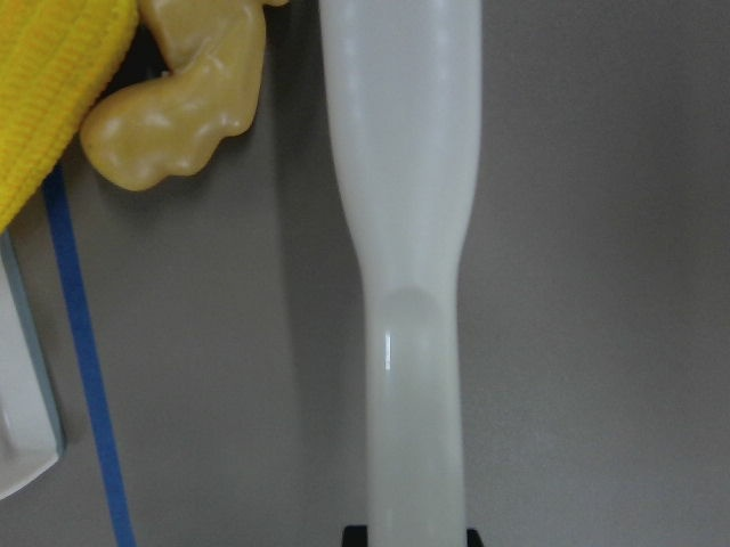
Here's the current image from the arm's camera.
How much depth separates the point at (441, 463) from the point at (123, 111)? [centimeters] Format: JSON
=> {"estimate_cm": 6.6}
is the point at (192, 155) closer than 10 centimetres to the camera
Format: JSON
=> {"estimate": false}
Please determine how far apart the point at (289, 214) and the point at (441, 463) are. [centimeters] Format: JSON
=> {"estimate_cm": 13.8}
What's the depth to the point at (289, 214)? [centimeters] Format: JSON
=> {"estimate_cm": 23.3}
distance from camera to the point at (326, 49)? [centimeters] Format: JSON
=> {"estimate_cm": 13.7}
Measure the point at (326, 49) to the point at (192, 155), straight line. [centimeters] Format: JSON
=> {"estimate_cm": 8.4}
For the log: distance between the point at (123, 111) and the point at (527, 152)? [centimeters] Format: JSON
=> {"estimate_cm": 16.3}
